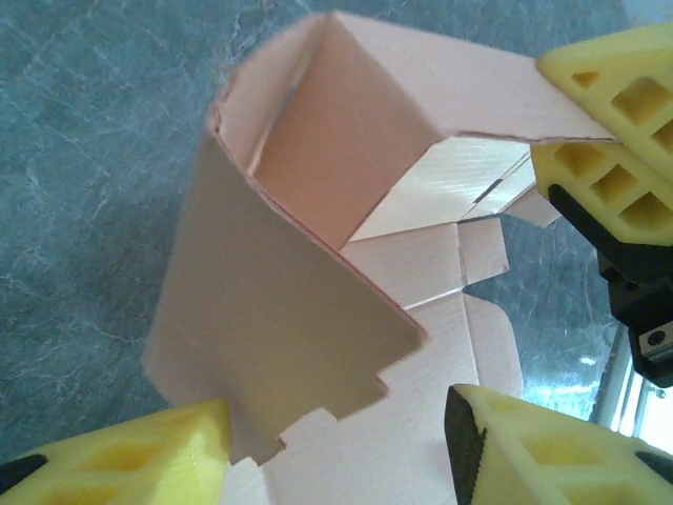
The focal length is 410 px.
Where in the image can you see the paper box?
[315,179]

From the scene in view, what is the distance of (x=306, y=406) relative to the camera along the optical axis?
0.083 meters

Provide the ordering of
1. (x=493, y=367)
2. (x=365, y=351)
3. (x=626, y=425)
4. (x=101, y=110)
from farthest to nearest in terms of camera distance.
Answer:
1. (x=626, y=425)
2. (x=493, y=367)
3. (x=101, y=110)
4. (x=365, y=351)

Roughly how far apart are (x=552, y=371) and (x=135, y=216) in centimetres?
30.3

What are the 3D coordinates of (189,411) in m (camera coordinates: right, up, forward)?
(-0.028, -0.031, 0.081)

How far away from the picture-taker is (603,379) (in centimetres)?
35.9

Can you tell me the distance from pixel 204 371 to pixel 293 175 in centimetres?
4.9

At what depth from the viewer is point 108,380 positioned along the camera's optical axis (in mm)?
131

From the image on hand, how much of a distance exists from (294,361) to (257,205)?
0.032 meters

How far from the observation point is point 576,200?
124 millimetres

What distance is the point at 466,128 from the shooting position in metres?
0.070

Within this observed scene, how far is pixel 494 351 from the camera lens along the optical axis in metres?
0.263

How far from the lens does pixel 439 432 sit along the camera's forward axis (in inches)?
8.80

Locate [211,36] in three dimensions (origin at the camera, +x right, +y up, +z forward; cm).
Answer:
(-4.8, 8.8, 16.6)

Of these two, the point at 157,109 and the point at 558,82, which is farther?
the point at 157,109

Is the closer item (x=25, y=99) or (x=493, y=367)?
(x=25, y=99)

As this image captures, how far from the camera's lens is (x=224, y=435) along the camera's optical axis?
8.8 cm

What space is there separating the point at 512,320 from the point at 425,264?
95mm
